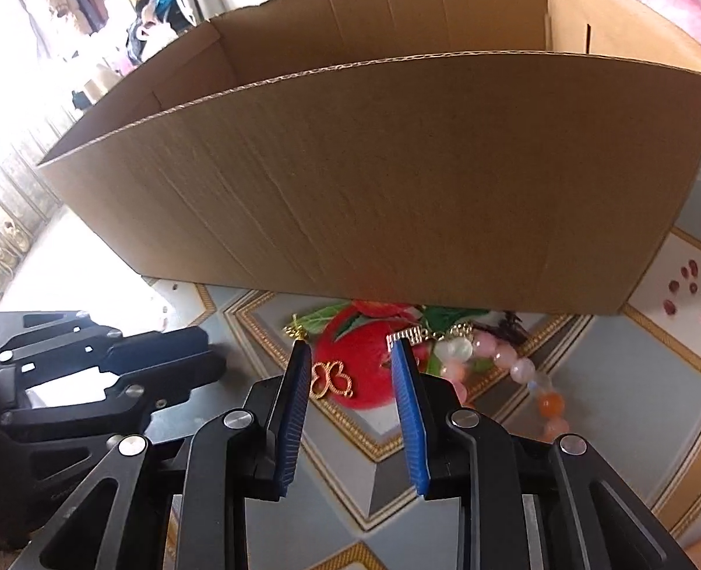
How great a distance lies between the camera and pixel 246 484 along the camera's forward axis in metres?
0.064

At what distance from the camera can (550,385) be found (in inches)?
4.61

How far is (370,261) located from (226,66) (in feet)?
0.911

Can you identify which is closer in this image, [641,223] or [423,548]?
[641,223]

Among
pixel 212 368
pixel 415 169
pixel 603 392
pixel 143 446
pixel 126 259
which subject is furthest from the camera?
pixel 126 259

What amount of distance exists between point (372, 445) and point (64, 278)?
1.098 feet

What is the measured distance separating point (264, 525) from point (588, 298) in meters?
0.157

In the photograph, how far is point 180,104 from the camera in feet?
0.801

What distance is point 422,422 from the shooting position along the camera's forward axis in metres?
0.080

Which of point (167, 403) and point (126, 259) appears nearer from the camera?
point (167, 403)

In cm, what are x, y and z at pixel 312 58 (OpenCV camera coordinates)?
(-3.4, -19.7, 26.7)

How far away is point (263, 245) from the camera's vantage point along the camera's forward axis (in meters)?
0.143

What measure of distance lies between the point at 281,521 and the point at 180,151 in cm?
14.1

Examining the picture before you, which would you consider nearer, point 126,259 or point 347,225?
point 347,225

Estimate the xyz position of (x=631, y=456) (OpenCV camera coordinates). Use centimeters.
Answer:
(10.4, 6.6, 9.1)

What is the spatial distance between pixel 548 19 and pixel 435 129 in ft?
0.744

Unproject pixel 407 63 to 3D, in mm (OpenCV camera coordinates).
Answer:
(11, -44, 61)

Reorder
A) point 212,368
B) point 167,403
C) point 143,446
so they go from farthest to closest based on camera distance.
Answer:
1. point 212,368
2. point 167,403
3. point 143,446

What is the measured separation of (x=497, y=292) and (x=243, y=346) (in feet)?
0.396

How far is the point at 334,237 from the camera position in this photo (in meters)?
0.125

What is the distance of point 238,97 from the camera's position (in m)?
0.078

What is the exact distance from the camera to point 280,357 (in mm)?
162

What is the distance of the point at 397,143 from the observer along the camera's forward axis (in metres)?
0.081
